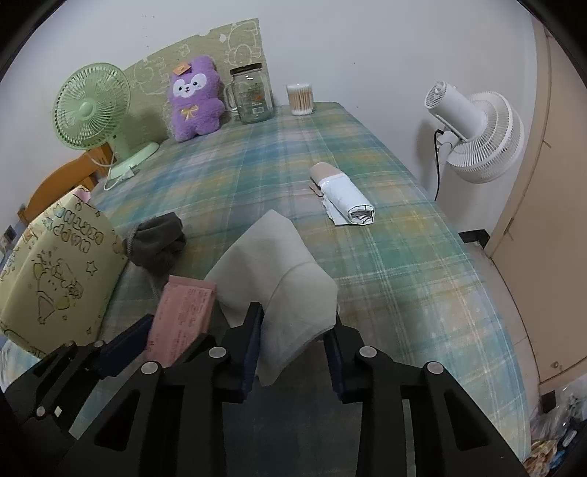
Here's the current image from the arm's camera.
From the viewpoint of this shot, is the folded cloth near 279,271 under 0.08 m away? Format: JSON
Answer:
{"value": false}
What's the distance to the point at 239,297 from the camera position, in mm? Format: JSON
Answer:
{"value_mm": 129}
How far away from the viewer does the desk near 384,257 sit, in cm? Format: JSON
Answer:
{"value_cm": 15.4}
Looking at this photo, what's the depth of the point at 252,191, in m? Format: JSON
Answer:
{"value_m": 0.237}
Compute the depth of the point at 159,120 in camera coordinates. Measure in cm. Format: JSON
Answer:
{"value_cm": 49.1}
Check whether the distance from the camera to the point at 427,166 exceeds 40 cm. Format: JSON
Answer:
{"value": true}
